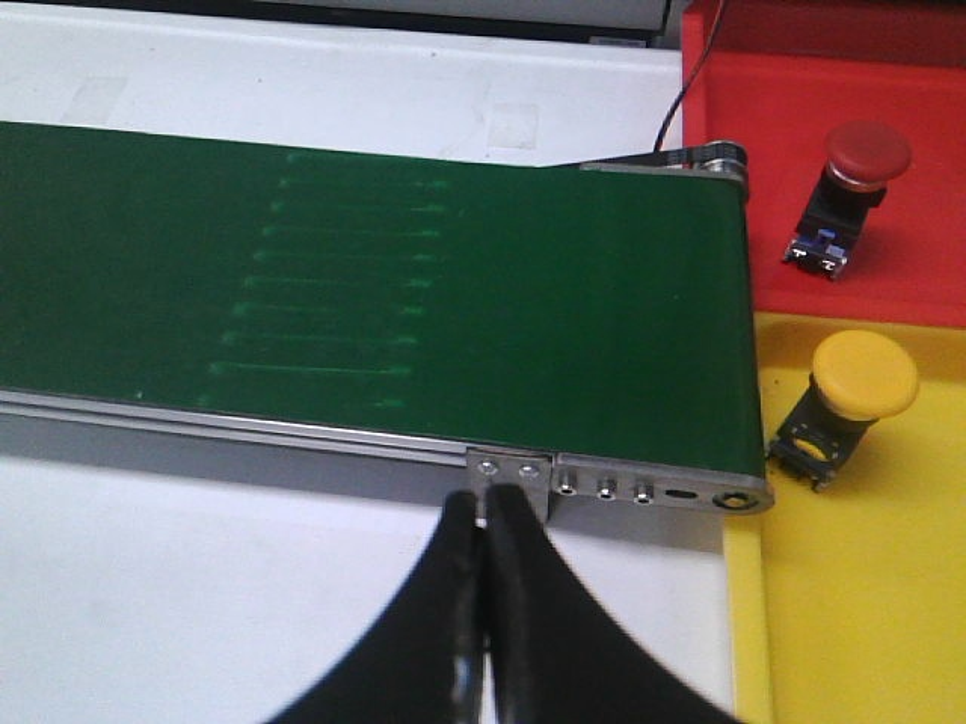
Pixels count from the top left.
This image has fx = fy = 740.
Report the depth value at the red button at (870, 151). About 347 millimetres.
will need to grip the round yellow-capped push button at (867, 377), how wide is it About 37 millimetres.
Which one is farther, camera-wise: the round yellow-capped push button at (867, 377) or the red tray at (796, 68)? The red tray.
